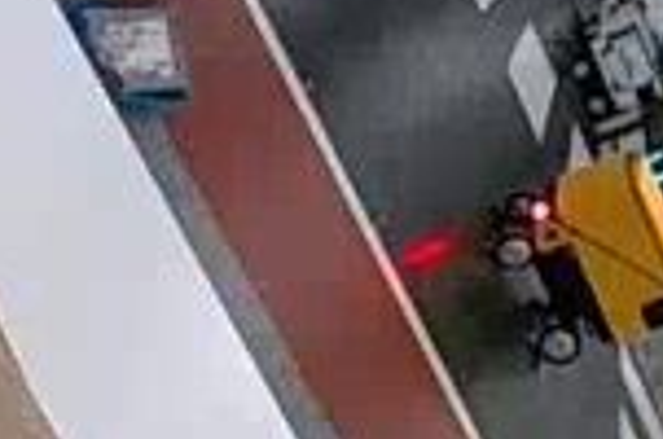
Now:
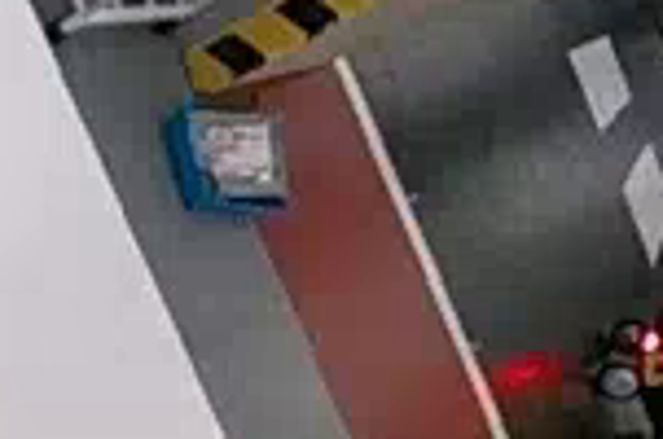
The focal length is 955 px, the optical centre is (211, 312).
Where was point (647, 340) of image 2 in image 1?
[537, 209]
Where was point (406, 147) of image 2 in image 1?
[297, 36]
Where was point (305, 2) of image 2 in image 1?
out of view
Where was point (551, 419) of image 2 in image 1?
[454, 293]
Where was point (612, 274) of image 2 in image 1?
[502, 151]
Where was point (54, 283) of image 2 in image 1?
[38, 105]
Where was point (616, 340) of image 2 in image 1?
[509, 212]
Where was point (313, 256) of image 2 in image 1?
[218, 147]
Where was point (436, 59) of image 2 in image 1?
out of view
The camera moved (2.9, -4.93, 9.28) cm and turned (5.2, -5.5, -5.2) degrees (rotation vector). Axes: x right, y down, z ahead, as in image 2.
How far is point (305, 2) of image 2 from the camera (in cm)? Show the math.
Same point in image 1: out of view, so can't triangulate
Depth ≈ 194.1 cm
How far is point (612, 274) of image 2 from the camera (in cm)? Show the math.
Same point in image 1: (502, 151)
Lens distortion: small
With the camera's turn undone = (502, 151) rotated by (-5.2, 5.5, 5.2) degrees = (612, 267)
Shift in y = 267 − 274 = -7 px, too small to triangulate
Depth ≈ 511.2 cm
